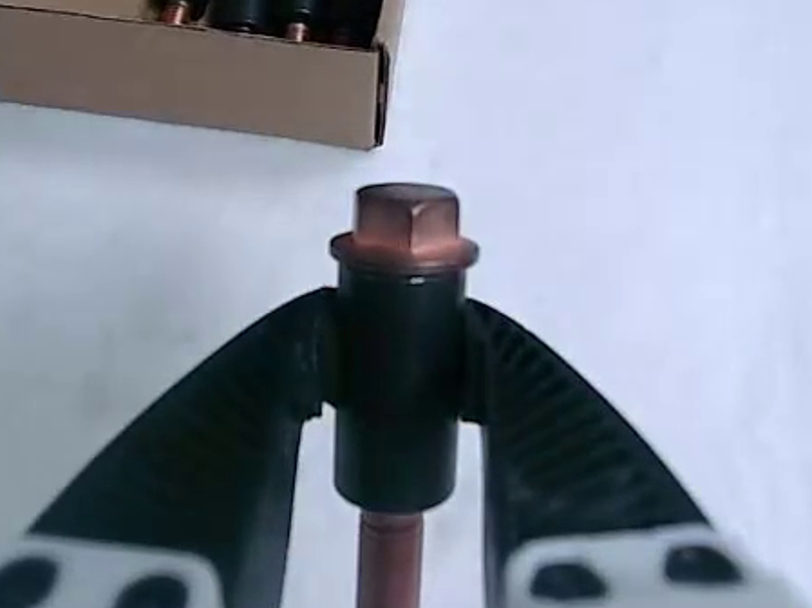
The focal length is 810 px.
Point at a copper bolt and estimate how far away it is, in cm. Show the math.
Location: (386, 567)
Opposite edges: (359, 571), (421, 573)
Size in the image = √((421 - 359)² + (573 - 571)²) = 62 px
Real size ≈ 1.0 cm
Distance = focal length · real size / size in the image = 810 · 1.0 / 62 = 13.1 cm
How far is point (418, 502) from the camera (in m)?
0.131
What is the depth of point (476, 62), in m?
0.304
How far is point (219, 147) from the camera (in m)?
0.276
